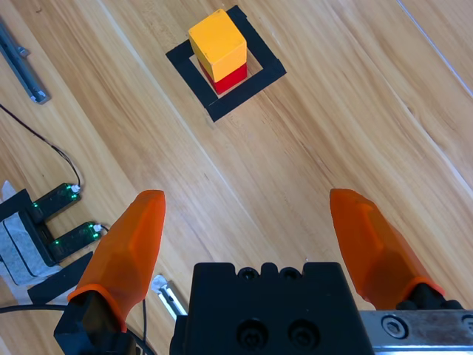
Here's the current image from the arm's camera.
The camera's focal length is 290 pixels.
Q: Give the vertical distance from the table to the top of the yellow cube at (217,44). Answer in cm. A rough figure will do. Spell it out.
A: eight centimetres
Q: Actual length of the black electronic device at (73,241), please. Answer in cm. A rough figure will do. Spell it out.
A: six centimetres
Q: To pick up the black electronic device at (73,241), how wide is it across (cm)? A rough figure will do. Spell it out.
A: two centimetres
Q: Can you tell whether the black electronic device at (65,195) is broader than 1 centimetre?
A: yep
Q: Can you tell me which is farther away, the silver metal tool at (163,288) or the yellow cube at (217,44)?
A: the silver metal tool
